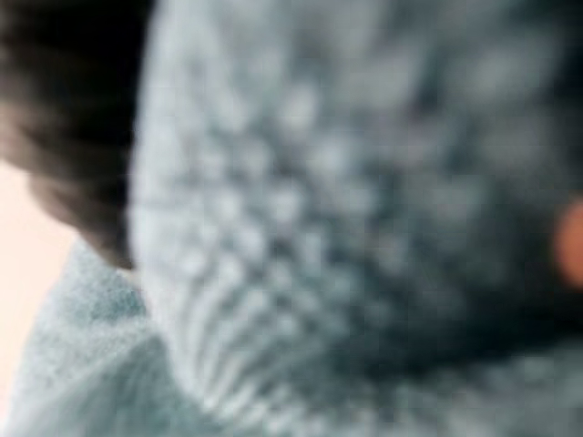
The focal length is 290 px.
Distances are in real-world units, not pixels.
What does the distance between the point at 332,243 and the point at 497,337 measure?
3.4cm

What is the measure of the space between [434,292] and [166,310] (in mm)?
60

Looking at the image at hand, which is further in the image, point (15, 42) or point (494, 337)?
point (15, 42)

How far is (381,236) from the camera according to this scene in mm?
53

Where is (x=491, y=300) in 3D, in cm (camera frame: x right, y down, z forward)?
(3.7, 1.2, 5.0)

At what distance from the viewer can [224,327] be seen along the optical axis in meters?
0.065

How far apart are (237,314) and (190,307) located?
13 millimetres

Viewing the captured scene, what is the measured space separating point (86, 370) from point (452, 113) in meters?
0.097

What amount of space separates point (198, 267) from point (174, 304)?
1.4 centimetres

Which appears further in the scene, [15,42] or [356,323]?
[15,42]

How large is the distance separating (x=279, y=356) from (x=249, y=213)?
0.031 metres

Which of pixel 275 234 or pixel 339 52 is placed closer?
pixel 339 52

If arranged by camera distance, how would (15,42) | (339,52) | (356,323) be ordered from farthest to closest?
(15,42) → (356,323) → (339,52)

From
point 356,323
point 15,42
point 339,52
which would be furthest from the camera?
point 15,42

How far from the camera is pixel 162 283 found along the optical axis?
0.071m

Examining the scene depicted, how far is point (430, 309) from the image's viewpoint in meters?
0.053

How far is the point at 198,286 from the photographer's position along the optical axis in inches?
2.56

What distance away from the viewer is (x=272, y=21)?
0.158ft

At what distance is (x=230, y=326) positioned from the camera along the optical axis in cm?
6.4

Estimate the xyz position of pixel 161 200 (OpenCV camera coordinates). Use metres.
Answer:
(-0.026, -0.007, 0.065)

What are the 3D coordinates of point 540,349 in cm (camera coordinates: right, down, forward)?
(4.5, 2.0, 4.9)

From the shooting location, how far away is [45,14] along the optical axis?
6.5 cm

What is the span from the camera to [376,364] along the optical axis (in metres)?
0.058
